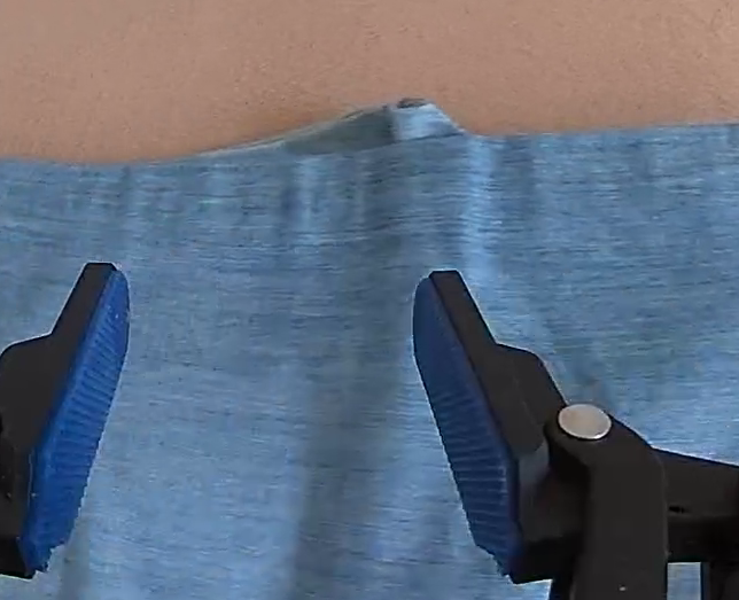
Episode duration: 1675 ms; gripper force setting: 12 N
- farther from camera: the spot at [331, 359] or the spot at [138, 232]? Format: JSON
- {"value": "spot at [138, 232]"}
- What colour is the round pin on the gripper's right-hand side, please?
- Silver
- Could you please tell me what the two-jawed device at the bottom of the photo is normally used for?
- It is normally used for grasping and holding objects.
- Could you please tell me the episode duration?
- 1675 ms
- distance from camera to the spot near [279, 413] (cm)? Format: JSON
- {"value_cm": 25.3}
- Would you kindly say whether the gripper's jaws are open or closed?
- The gripper's jaws are open, with a gap between them.
